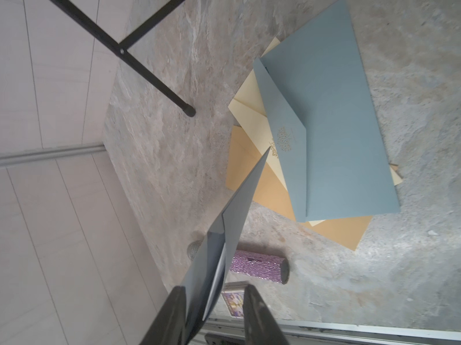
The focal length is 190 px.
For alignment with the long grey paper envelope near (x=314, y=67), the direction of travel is right.
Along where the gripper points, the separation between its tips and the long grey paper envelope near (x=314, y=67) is eight inches.
